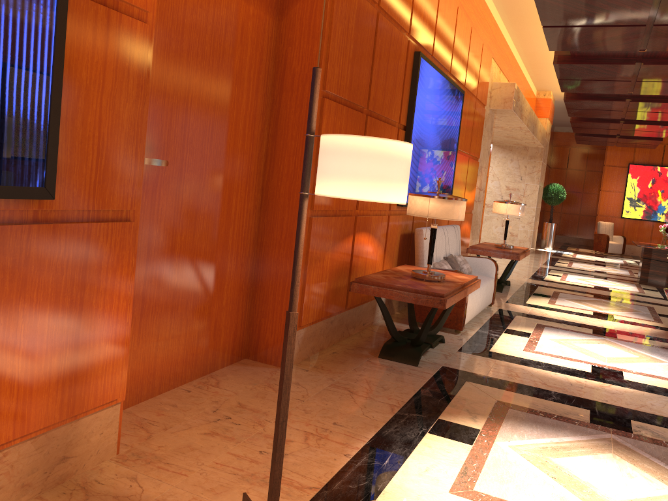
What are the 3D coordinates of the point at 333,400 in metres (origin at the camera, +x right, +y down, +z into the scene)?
(0.00, 1.03, 3.44)

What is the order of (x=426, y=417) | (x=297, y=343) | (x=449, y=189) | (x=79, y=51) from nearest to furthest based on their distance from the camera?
(x=79, y=51), (x=426, y=417), (x=297, y=343), (x=449, y=189)

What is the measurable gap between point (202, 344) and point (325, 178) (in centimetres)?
213

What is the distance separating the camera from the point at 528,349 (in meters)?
5.12

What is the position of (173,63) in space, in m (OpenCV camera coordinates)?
(-0.84, -0.86, 3.02)

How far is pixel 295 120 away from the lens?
3.84m

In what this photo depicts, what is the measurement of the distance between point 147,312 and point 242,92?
4.80 ft

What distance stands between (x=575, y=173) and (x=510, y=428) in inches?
764

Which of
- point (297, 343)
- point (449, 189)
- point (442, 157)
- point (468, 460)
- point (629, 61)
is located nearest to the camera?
point (468, 460)

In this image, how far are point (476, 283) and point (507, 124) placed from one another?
22.5 ft

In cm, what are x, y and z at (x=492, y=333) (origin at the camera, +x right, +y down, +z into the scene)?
(154, 103, 562)

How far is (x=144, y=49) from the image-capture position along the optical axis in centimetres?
232

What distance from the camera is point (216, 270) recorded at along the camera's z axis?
3600 millimetres

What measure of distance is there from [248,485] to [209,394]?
1.01m

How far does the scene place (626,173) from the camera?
59.8ft

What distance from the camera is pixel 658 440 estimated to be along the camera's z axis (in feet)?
11.0

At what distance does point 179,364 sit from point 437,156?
3.98m

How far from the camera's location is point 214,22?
3.28 m

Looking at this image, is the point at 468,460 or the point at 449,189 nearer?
the point at 468,460

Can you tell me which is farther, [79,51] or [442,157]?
[442,157]

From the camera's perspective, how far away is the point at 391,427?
10.3ft

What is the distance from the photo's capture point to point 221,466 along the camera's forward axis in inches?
99.8

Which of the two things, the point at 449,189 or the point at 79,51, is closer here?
the point at 79,51
